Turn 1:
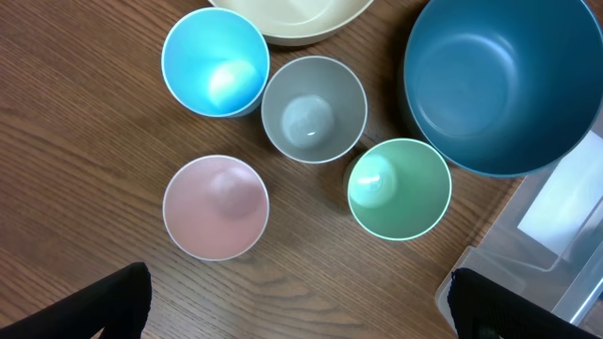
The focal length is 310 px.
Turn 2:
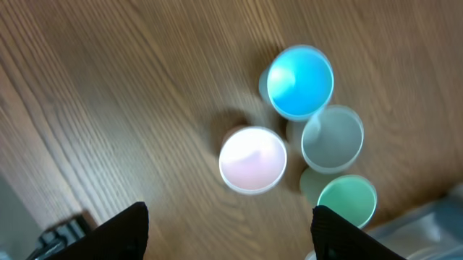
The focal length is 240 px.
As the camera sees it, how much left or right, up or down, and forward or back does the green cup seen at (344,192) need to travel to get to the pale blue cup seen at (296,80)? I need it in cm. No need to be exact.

left by 8, up by 16 and back by 2

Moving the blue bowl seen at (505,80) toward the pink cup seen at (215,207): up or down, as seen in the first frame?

down

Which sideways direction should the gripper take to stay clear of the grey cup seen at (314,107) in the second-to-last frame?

left

